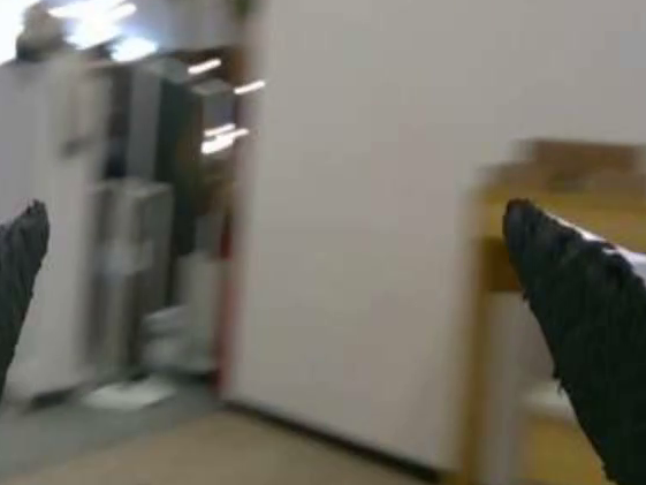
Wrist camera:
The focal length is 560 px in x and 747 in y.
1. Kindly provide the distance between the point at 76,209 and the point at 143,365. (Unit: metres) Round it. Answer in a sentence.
In the real scene, the point at 76,209 and the point at 143,365 are separated by 0.7 m, point to point.
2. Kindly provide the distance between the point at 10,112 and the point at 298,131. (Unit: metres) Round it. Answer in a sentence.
In the real scene, the point at 10,112 and the point at 298,131 are separated by 1.1 m, point to point.
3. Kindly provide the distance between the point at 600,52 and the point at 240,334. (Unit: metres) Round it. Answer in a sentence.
In the real scene, the point at 600,52 and the point at 240,334 are separated by 1.5 m, point to point.
